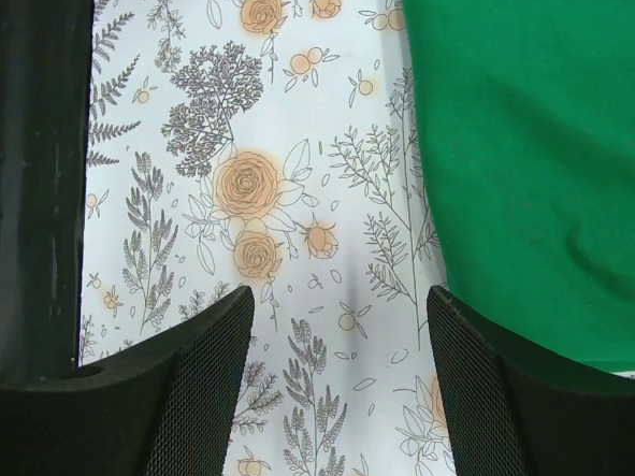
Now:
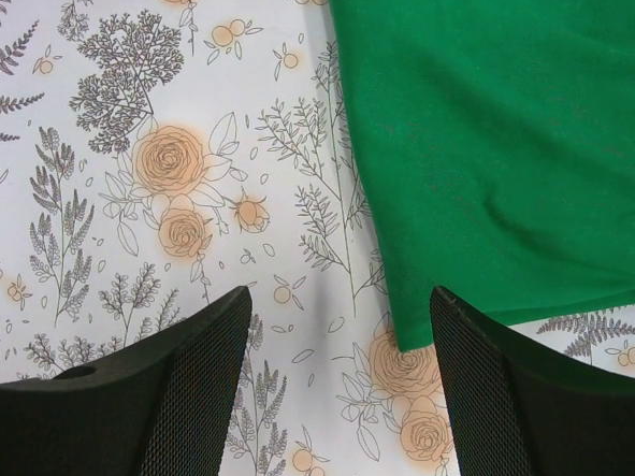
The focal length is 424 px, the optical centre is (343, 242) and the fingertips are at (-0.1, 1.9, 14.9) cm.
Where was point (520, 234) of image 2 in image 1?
[606, 279]
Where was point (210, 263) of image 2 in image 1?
[279, 286]
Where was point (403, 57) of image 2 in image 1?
[481, 85]
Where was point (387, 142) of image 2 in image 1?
[460, 172]
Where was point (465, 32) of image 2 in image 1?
[552, 58]
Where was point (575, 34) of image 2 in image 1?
out of view
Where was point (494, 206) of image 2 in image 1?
[577, 246]
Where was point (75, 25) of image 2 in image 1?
[169, 57]
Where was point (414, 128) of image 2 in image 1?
[489, 159]
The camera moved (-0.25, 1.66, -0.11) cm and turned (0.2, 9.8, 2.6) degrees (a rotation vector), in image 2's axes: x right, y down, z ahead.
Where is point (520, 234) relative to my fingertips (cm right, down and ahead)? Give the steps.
In image 1: (606, 279)
Lens distortion: small
Without the rotation = (606, 279) rotated by (-0.2, -9.8, -2.6) degrees = (516, 268)
Parallax in y = 268 - 234 = 34 px
Pixels from centre = 268 - 242 = 26 px
Depth = (focal length × move down - pixels from centre × move ahead) / parallax = (424 × 1.66 - 26 × (-0.11)) / 34 = (703.84 - (-2.86)) / 34 = 706.7 / 34 = 20.8 cm
Right of the camera = (x - centre x) × depth / focal length = (520 - 343) × 20.8 / 424 = 8.7 cm
Down from the camera = (y - centre y) × depth / focal length = (234 - 242) × 20.8 / 424 = -0.4 cm
Offset = (right, down, depth) - fingertips = (8.7, -0.4, 20.8) - (-0.1, 1.9, 14.9) = (8.8, -2.3, 5.9) cm
If I closed now, would that point be between the fingertips? no
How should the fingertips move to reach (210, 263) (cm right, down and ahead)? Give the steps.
In image 1: (279, 286)
Lens distortion: small
Without the rotation = (279, 286) rotated by (-0.2, -9.8, -2.6) degrees = (204, 294)
Parallax in y = 294 - 263 = 31 px
Pixels from centre = 294 - 242 = 52 px
Depth = (focal length × move down - pixels from centre × move ahead) / parallax = (424 × 1.66 - 52 × (-0.11)) / 31 = (703.84 - (-5.72)) / 31 = 709.56 / 31 = 22.9 cm
Right of the camera = (x - centre x) × depth / focal length = (210 - 343) × 22.9 / 424 = -7.2 cm
Down from the camera = (y - centre y) × depth / focal length = (263 - 242) × 22.9 / 424 = 1.1 cm
Offset = (right, down, depth) - fingertips = (-7.2, 1.1, 22.9) - (-0.1, 1.9, 14.9) = (-7.1, -0.8, 8.0) cm
If I closed now, would that point be between the fingertips? no
